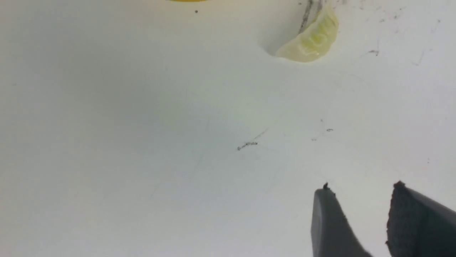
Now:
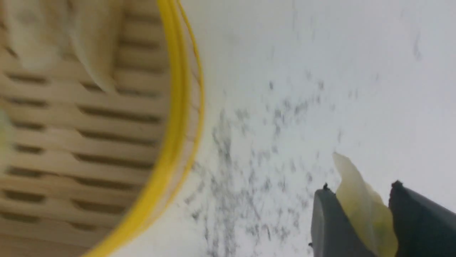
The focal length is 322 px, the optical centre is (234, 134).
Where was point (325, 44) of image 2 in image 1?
out of view
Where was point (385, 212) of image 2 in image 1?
on the gripper
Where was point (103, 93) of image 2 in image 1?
out of view
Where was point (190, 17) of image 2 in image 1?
out of view
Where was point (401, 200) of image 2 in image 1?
on the gripper
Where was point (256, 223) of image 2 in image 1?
out of view
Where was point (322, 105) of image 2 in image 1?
out of view
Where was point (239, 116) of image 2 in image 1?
out of view
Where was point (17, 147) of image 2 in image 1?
out of view
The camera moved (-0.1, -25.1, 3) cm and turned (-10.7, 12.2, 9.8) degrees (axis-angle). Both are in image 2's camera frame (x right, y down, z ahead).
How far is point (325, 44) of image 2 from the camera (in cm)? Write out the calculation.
Same point in image 1: out of view, so can't triangulate
Estimated depth ≈ 22.8 cm
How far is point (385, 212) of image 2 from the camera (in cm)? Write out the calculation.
Same point in image 1: it moves with the camera, so can't triangulate
Estimated depth ≈ 11.5 cm
